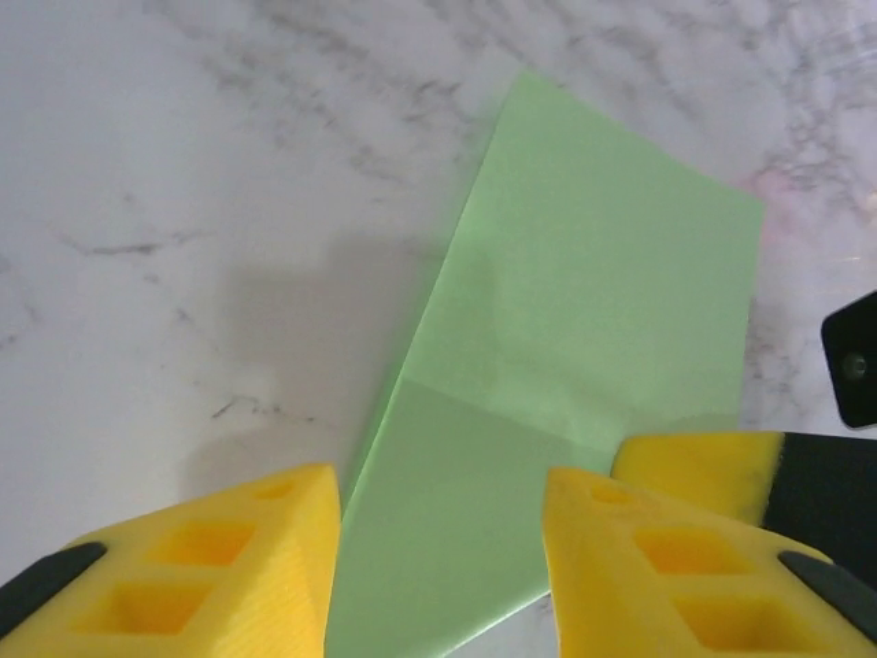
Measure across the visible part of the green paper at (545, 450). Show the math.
Actual span ≈ 16.4 cm
Edges: (473, 633), (664, 154)
Span in pixels = √((664 - 473)² + (633 - 154)²) = 516 px
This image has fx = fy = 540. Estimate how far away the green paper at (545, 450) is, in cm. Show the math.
Distance from the camera = focal length × actual span / span in pixels = 540 × 16.4 / 516 = 17.2 cm
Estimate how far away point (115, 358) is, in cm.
11.0
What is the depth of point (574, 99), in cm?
18.6
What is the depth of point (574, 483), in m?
0.082
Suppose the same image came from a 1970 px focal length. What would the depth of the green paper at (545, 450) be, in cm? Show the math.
Distance from the camera = focal length × actual span / span in pixels = 1970 × 16.4 / 516 = 62.6 cm
